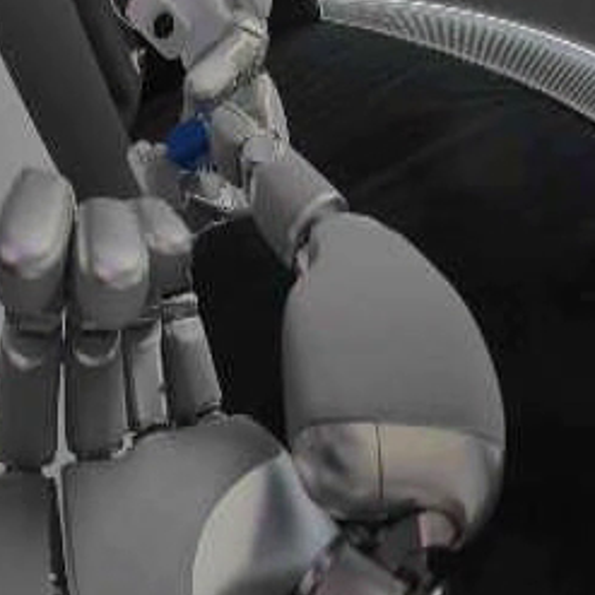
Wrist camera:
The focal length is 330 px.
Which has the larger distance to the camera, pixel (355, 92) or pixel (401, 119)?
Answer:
pixel (355, 92)
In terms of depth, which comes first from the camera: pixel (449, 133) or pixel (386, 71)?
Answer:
pixel (449, 133)
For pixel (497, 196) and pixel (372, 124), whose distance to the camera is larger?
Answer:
pixel (372, 124)
